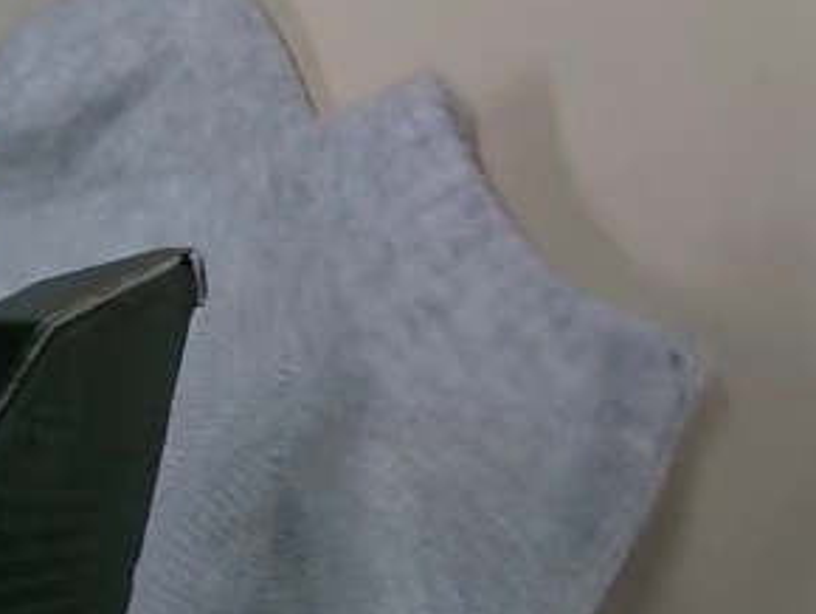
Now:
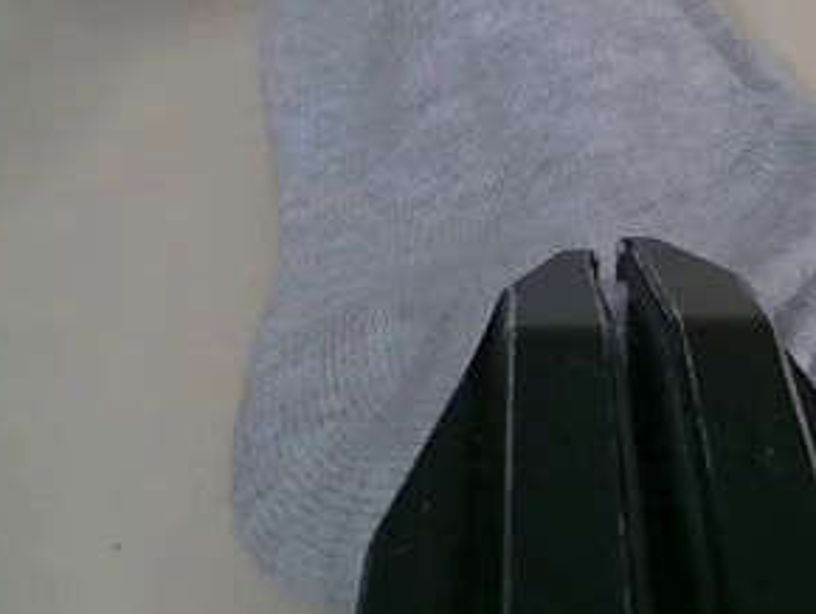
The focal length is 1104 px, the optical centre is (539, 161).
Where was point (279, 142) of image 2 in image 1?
hidden
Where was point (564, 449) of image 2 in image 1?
on the gripper
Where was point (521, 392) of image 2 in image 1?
on the gripper
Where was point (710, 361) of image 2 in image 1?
on the gripper
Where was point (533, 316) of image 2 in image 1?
on the gripper
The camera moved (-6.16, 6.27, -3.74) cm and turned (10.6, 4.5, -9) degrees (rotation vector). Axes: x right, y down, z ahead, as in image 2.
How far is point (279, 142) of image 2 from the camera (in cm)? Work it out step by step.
Match in image 1: hidden, so can't triangulate
Depth by eye ≈ 20.5 cm
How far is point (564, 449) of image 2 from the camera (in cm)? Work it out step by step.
Match in image 1: it moves with the camera, so can't triangulate
Depth by eye ≈ 6.5 cm
